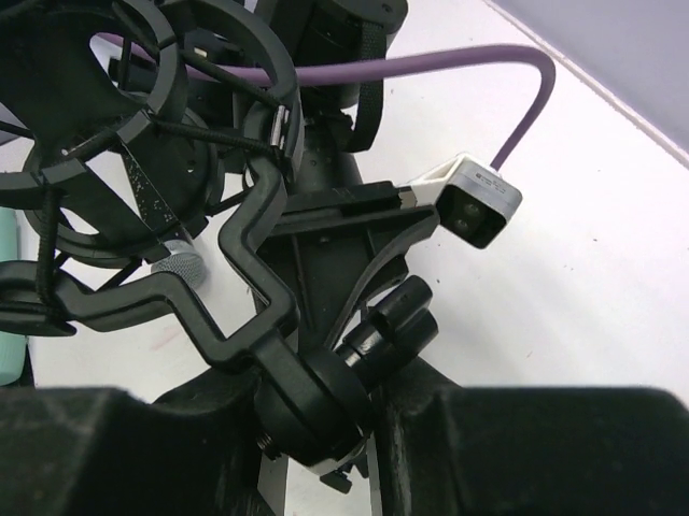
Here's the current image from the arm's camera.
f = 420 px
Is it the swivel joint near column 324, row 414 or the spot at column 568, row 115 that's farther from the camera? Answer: The spot at column 568, row 115
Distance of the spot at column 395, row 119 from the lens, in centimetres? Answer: 52.2 cm
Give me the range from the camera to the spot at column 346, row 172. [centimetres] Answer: 24.8 cm
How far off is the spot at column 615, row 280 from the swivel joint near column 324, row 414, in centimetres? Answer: 41.5 cm
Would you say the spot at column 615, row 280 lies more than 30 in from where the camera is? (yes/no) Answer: No
